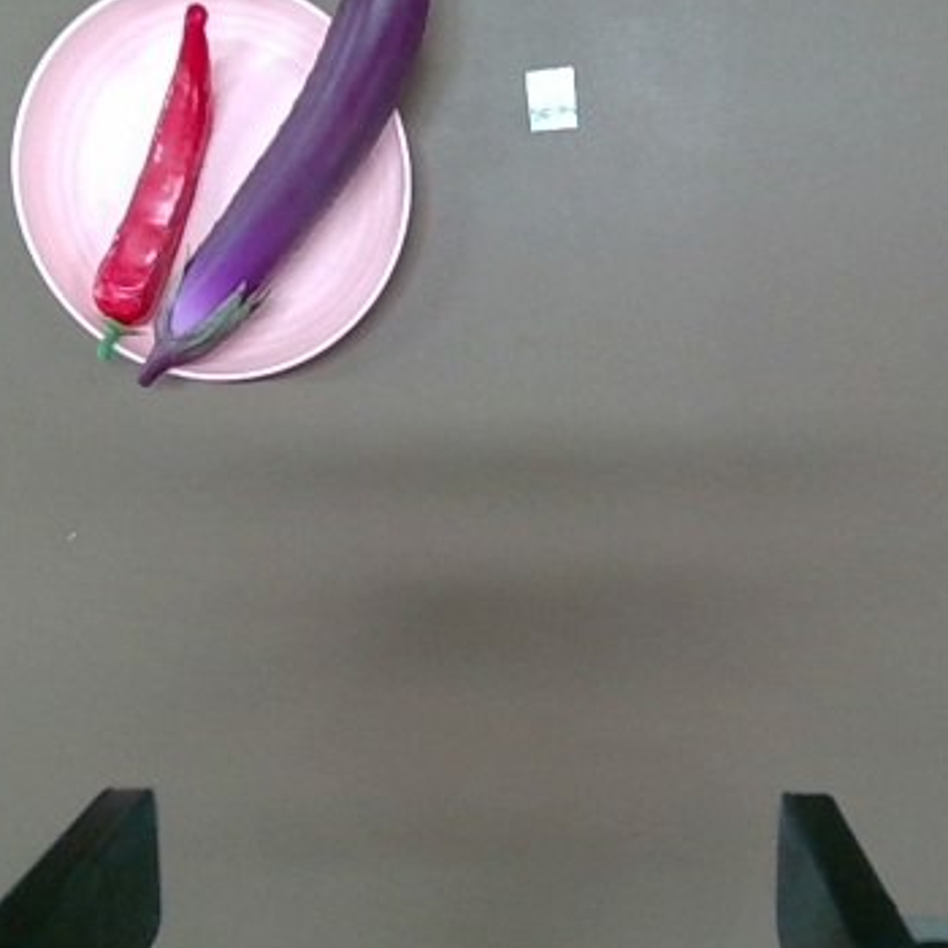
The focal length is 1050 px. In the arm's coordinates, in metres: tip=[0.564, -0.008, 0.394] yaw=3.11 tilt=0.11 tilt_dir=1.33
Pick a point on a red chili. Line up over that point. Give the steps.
Red chili: pixel (136, 269)
Spot straight below the gripper: (537, 389)
Gap right in the picture ≈ -0.195 m
Gap up in the picture ≈ 0.069 m
Picture right, in the arm's axes = (cos(yaw), sin(yaw)) = (cos(3.11), sin(3.11)) = (-1.000, 0.032)
Picture up, in the arm's axes = (-sin(yaw), cos(yaw)) = (-0.032, -1.000)
Move = gap right · picture right + gap up · picture up = -0.195 · (-1.000, 0.032) + 0.069 · (-0.032, -1.000) = (0.193, -0.075) m
Target = tip + move = (0.564, -0.008) + (0.193, -0.075) = (0.757, -0.083) m
Length of the move = √(0.193² + (-0.075)²) = 0.207 m
Lined up before moving (within 0.02 m)? 0.207 ≥ 0.02, so no
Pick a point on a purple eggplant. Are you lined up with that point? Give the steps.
Purple eggplant: pixel (348, 101)
Spot straight below the gripper: (537, 389)
Gap right in the picture ≈ -0.082 m
Gap up in the picture ≈ 0.143 m
Picture right, in the arm's axes = (cos(yaw), sin(yaw)) = (cos(3.11), sin(3.11)) = (-1.000, 0.032)
Picture up, in the arm's axes = (-sin(yaw), cos(yaw)) = (-0.032, -1.000)
Move = gap right · picture right + gap up · picture up = -0.082 · (-1.000, 0.032) + 0.143 · (-0.032, -1.000) = (0.077, -0.146) m
Target = tip + move = (0.564, -0.008) + (0.077, -0.146) = (0.641, -0.154) m
Length of the move = √(0.077² + (-0.146)²) = 0.165 m
Lined up (within 0.02 m)? 0.165 ≥ 0.02, so no
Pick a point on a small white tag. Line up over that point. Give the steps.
Small white tag: pixel (551, 96)
Spot straight below the gripper: (537, 389)
Gap right in the picture ≈ 0.010 m
Gap up in the picture ≈ 0.150 m
Picture right, in the arm's axes = (cos(yaw), sin(yaw)) = (cos(3.11), sin(3.11)) = (-1.000, 0.032)
Picture up, in the arm's axes = (-sin(yaw), cos(yaw)) = (-0.032, -1.000)
Move = gap right · picture right + gap up · picture up = 0.010 · (-1.000, 0.032) + 0.150 · (-0.032, -1.000) = (-0.015, -0.150) m
Target = tip + move = (0.564, -0.008) + (-0.015, -0.150) = (0.549, -0.158) m
Length of the move = √((-0.015)² + (-0.150)²) = 0.151 m
Lined up before moving (within 0.02 m)? 0.151 ≥ 0.02, so no
